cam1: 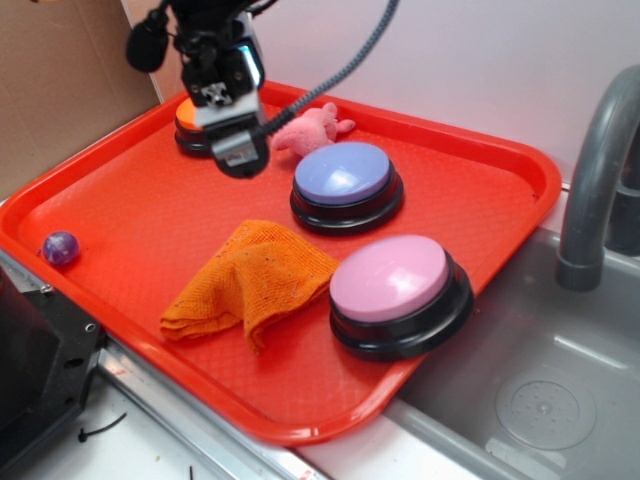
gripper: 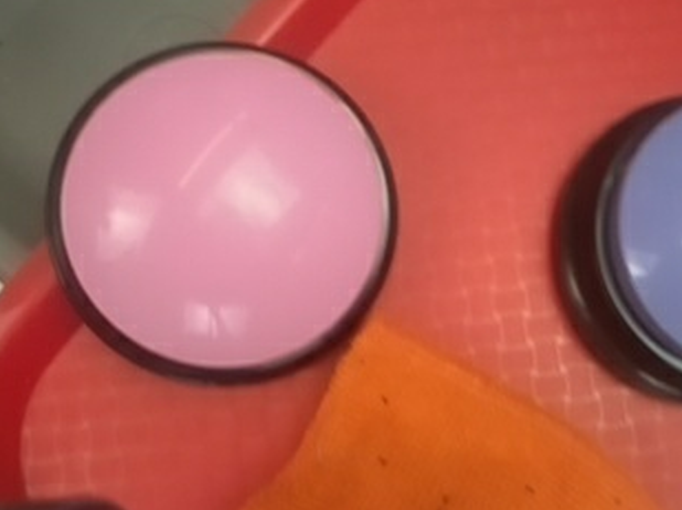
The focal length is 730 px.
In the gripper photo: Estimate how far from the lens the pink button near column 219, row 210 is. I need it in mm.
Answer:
168
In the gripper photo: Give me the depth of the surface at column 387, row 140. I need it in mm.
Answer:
209
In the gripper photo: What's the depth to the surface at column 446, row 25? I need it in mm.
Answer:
214
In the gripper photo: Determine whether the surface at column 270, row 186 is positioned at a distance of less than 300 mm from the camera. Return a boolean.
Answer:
True
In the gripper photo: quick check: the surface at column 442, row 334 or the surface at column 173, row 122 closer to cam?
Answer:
surface at column 173, row 122
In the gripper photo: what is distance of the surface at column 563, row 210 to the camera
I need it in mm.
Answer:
195
